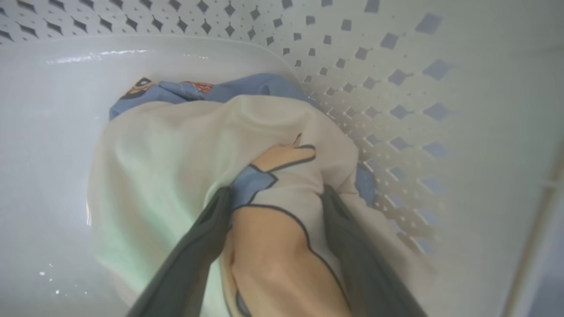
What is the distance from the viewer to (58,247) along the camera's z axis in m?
0.160

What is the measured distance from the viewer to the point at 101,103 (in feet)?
0.445

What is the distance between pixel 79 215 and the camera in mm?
157

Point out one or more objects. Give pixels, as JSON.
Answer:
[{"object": "cream garment", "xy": [176, 145]}]

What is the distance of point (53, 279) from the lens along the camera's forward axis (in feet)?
0.526

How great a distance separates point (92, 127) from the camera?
0.459 feet

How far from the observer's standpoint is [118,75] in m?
0.131

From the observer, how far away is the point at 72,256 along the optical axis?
0.163 metres

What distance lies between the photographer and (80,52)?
120 millimetres
